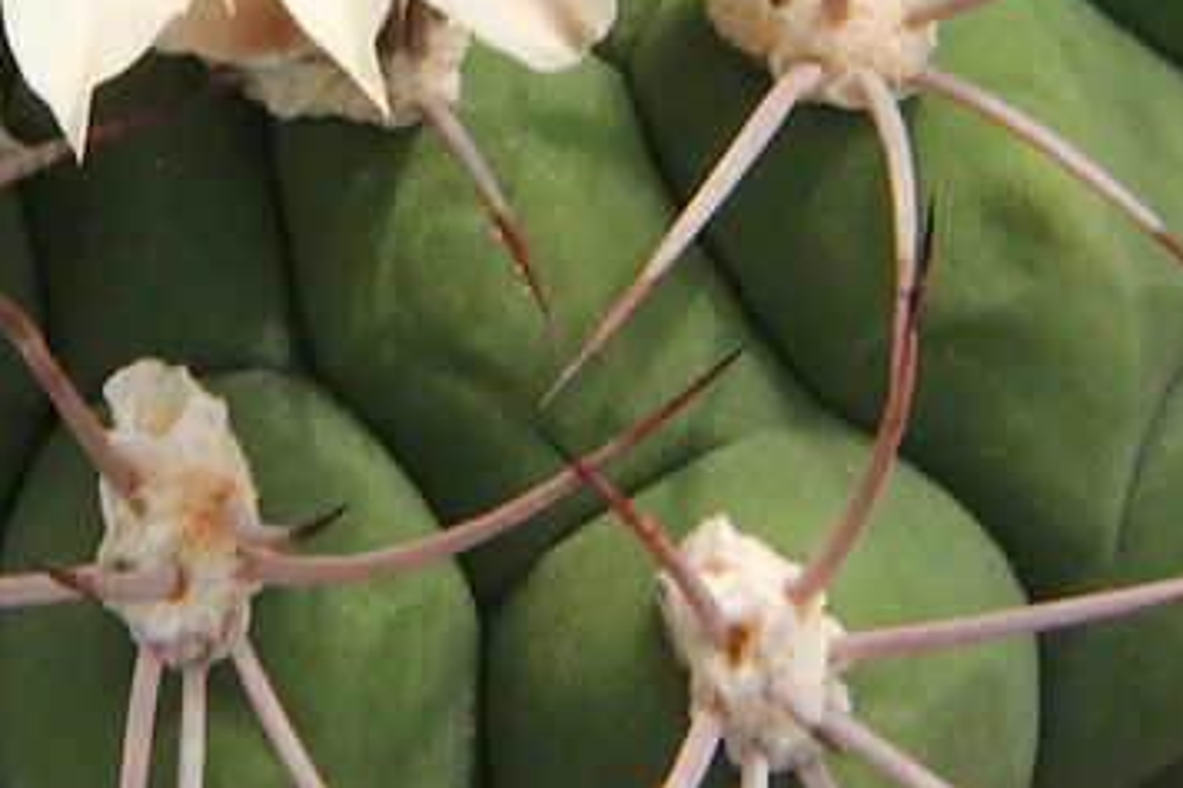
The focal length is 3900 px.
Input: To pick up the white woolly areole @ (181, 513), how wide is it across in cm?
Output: 0.6
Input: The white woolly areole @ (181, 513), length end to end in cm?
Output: 1.2
